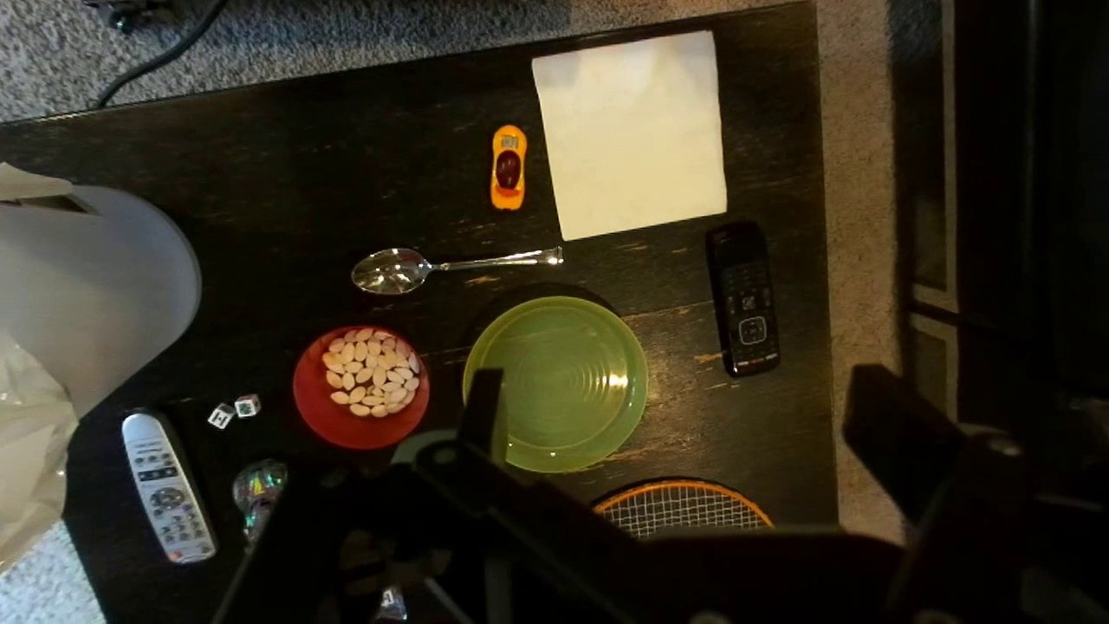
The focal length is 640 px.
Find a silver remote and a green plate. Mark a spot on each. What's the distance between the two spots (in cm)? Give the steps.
Silver remote: pixel (169, 489), depth ≈ 62.0 cm
Green plate: pixel (559, 386), depth ≈ 65.1 cm
Offset across the image ≈ 39.2 cm
Depth offset = 65.1 - 62.0 = 3.1 cm
Total distance = sqrt(offset across the image^2 + depth offset^2) = sqrt(39.2^2 + 3.1^2) = 39.3 cm
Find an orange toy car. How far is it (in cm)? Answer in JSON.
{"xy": [509, 169], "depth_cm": 57.2}
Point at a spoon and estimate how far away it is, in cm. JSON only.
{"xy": [394, 270], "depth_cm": 57.9}
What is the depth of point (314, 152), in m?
0.565
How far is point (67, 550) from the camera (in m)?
1.093
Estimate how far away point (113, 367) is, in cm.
44.8
